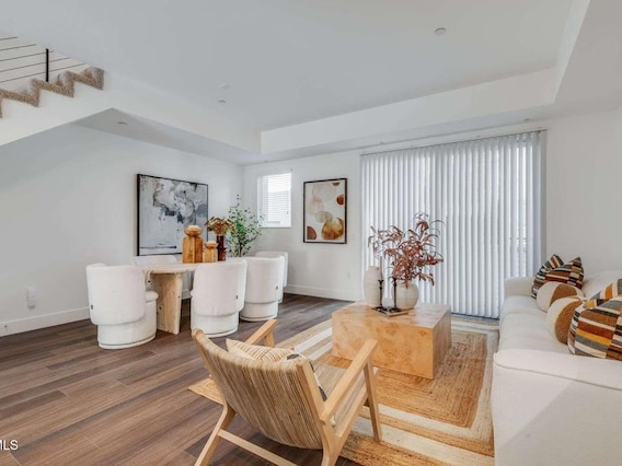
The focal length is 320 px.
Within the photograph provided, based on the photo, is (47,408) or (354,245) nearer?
(47,408)

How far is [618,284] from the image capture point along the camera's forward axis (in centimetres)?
193

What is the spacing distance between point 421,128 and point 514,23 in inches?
63.4

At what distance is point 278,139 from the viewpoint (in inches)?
213

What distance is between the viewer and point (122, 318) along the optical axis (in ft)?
10.4

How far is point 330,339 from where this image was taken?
343 centimetres

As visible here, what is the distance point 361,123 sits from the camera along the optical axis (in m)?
4.55

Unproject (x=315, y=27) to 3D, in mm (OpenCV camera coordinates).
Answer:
(44, -1700, 2679)

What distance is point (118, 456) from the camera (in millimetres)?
1717

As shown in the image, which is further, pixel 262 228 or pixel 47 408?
pixel 262 228

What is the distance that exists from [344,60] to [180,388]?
127 inches

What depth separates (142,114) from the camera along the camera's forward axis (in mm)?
3880

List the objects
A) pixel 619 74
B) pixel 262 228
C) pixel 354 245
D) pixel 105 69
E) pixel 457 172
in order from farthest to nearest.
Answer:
1. pixel 262 228
2. pixel 354 245
3. pixel 457 172
4. pixel 105 69
5. pixel 619 74

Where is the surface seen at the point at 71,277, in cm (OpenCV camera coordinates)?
(-302, 56, 421)

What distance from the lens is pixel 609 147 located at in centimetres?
346

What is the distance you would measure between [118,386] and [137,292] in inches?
38.7

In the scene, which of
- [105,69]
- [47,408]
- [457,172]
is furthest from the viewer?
[457,172]

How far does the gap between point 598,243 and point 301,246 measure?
4141mm

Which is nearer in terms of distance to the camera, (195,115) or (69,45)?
(69,45)

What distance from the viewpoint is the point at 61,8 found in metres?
2.53

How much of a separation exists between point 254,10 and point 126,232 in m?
3.58

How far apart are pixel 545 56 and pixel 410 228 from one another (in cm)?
247

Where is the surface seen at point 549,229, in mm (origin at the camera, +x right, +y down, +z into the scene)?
(2862, -47, 3789)
